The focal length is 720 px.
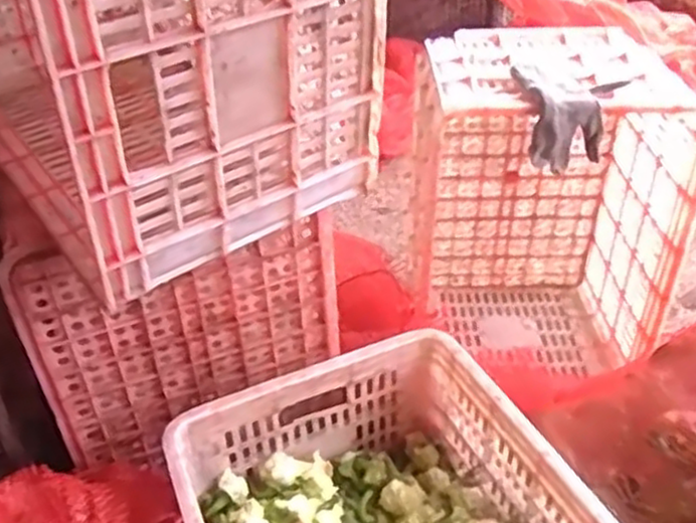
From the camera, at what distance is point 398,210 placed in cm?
162.2

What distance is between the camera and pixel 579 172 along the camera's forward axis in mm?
1206

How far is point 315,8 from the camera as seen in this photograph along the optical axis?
56.2 centimetres

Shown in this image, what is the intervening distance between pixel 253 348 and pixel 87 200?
39.2 centimetres

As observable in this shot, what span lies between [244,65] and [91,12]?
0.128m

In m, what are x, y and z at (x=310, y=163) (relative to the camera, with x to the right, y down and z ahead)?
(-0.034, -0.088, 0.646)

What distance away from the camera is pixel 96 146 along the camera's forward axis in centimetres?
49.6

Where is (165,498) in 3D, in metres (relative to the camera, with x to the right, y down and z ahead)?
(-0.208, 0.269, 0.821)

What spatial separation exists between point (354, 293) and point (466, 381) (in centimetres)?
25.1

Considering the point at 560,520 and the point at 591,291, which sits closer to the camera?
the point at 560,520

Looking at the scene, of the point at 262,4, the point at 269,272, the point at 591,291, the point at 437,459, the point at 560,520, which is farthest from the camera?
the point at 591,291

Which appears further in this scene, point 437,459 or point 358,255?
point 358,255

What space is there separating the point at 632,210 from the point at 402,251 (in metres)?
0.483

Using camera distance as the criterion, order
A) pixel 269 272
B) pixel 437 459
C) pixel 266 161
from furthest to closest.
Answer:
1. pixel 437 459
2. pixel 269 272
3. pixel 266 161

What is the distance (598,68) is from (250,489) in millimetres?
713

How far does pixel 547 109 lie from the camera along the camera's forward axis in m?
0.837

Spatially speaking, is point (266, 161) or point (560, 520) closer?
point (266, 161)

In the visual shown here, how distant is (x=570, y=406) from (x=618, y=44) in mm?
515

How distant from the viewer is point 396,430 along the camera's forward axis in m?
0.948

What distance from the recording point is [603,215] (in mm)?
1252

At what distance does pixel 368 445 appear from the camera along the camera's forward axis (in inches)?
36.95

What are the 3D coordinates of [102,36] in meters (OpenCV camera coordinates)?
(-0.161, -0.147, 0.467)

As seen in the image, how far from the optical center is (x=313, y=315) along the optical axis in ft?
2.867
